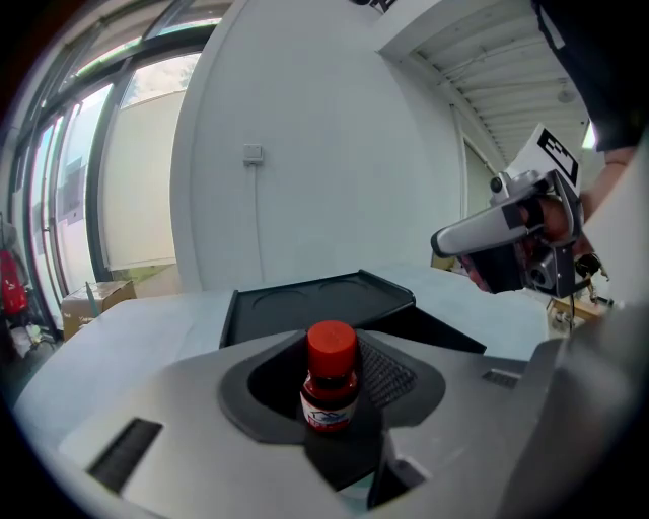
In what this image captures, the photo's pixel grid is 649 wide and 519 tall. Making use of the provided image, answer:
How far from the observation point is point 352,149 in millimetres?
735

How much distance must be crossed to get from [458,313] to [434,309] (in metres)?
0.06

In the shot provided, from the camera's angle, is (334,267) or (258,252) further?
(334,267)

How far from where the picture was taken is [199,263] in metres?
0.57

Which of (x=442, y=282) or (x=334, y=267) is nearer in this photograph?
(x=442, y=282)

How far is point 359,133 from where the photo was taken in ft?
2.38

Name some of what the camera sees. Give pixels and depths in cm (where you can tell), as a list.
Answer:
- small bottle (330, 378)
- box lid (315, 303): 21.0 cm

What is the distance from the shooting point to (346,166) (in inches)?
29.37

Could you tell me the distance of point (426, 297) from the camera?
0.35 meters

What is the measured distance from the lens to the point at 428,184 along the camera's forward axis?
3.338 feet

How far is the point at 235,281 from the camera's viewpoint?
2.161ft

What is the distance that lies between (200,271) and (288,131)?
2.548 ft

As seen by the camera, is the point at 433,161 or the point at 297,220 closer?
the point at 297,220

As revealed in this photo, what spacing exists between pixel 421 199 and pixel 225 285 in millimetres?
1377

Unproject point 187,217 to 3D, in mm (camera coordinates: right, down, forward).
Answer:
(-591, -172, 504)

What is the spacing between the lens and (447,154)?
3.545 ft

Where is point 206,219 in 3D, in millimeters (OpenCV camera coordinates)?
(-524, -168, 556)

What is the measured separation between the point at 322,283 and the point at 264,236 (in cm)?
50.8
